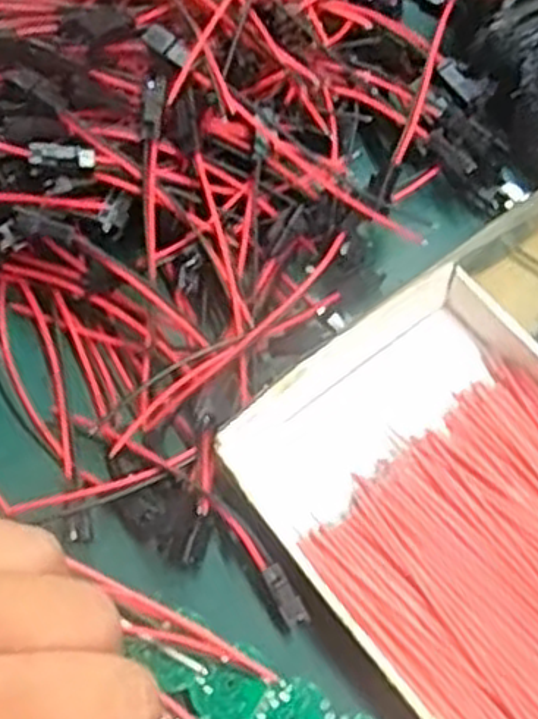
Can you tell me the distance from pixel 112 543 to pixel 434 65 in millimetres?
187

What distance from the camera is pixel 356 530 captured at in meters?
0.26

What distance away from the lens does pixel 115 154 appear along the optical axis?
0.952ft

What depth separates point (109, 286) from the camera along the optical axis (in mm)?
300

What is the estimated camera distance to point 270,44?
0.972 feet

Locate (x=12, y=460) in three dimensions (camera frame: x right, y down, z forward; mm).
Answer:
(-76, 30, 287)

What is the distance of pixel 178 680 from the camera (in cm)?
25.1

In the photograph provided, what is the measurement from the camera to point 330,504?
26.9cm

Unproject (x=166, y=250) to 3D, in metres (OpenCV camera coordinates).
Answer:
(-0.031, -0.033, 0.298)

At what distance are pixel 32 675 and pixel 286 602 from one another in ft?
0.30

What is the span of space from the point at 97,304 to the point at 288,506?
8.9 cm

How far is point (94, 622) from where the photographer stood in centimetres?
20.1

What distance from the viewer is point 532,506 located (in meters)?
0.27

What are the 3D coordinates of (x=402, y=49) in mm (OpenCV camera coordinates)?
(45, -103, 326)

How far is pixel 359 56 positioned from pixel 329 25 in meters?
0.02

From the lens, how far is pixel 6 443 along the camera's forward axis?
0.29m
